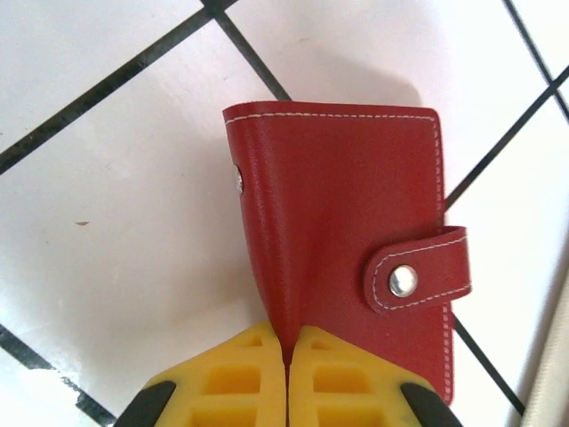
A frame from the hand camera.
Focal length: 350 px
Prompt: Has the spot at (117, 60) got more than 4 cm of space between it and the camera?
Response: yes

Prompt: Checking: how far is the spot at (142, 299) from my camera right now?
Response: About 9.9 cm from the camera.

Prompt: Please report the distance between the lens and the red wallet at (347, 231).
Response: The red wallet at (347, 231) sits about 10.1 cm away.

